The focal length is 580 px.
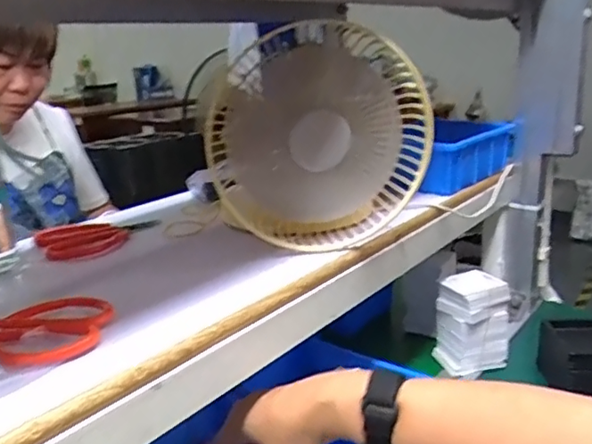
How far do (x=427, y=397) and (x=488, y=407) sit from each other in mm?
41

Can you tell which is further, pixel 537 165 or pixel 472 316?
pixel 537 165

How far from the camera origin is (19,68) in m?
0.883

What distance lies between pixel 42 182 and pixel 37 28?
0.291 m

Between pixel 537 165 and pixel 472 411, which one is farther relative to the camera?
pixel 537 165

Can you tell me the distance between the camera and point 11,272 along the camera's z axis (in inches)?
20.07

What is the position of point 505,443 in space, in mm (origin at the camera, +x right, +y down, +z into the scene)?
(132, 140, 368)

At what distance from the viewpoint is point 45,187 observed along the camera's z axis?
1023 millimetres

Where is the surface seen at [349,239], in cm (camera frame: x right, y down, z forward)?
(5.0, 1.6, 54.2)

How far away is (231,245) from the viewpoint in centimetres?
58.0

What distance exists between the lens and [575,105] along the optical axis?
0.751 meters

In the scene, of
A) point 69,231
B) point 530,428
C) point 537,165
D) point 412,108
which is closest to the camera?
point 530,428

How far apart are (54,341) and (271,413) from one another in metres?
0.166

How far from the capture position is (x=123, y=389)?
1.129ft

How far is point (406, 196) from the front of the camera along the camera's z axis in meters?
0.540

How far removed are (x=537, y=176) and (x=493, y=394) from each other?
540 millimetres

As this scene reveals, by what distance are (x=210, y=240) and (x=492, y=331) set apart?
382mm

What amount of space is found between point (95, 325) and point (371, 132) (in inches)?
12.42

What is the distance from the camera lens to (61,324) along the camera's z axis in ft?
1.255

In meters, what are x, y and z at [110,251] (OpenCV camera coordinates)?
(-0.184, 0.030, 0.571)

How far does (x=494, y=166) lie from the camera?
2.653 ft

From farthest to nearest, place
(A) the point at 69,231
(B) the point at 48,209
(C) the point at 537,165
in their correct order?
(B) the point at 48,209 → (C) the point at 537,165 → (A) the point at 69,231

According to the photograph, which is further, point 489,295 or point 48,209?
point 48,209
